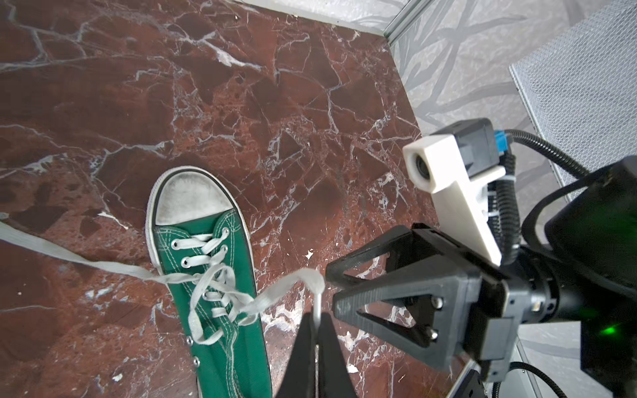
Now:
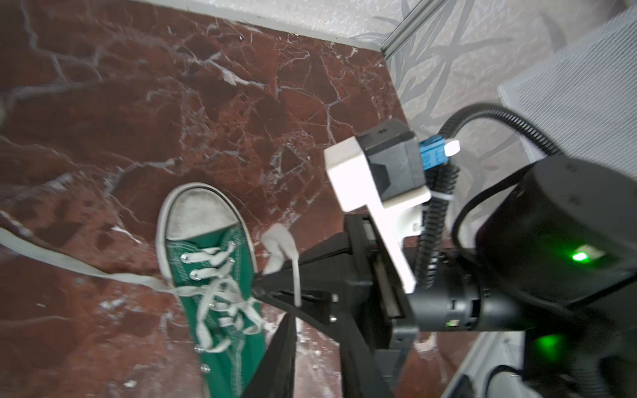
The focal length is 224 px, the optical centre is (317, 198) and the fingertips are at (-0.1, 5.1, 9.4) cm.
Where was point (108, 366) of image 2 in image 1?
[94, 359]
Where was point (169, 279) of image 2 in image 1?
[158, 267]
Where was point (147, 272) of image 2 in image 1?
[136, 261]
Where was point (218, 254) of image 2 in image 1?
[211, 241]
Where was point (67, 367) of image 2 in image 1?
[50, 360]
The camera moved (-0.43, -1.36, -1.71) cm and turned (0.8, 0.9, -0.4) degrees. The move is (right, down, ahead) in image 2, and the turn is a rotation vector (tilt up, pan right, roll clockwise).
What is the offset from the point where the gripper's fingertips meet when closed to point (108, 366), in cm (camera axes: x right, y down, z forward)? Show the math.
Same point in image 1: (94, 359)
Lens distortion: small
With the camera's turn undone = (94, 359) rotated by (-0.8, -0.9, 0.4) degrees = (83, 365)
Disparity in x = 83 − 108 = -25 px
Pixels from centre = 83 − 317 = -234 px
Depth = (focal length × move right − pixels from centre × move ahead) / disparity = (224 × (-0.43) − (-234) × (-1.71)) / (-25) = (-96.32 − 400.14) / (-25) = -496.46 / (-25) = 19.9 cm
Right of the camera ≈ -18.6 cm
Down from the camera ≈ 14.1 cm
Offset = (right, down, depth) − fingertips = (-18.6, 14.1, 19.9) − (-0.1, 5.1, 9.4) = (-18.5, 9.0, 10.5) cm
Would closing now pinch that exact spot? no
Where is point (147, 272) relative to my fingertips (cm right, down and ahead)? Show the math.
Same point in image 1: (136, 261)
Lens distortion: small
With the camera's turn undone = (136, 261) rotated by (-0.8, -0.9, 0.4) degrees = (129, 264)
Disparity in x = 129 − 147 = -18 px
Pixels from centre = 129 − 317 = -188 px
Depth = (focal length × move right − pixels from centre × move ahead) / disparity = (224 × (-0.43) − (-188) × (-1.71)) / (-18) = (-96.32 − 321.48) / (-18) = -417.8 / (-18) = 23.2 cm
Right of the camera ≈ -17.6 cm
Down from the camera ≈ 7.2 cm
Offset = (right, down, depth) − fingertips = (-17.6, 7.2, 23.2) − (-0.1, 5.1, 9.4) = (-17.5, 2.1, 13.8) cm
Would closing now pinch that exact spot? no
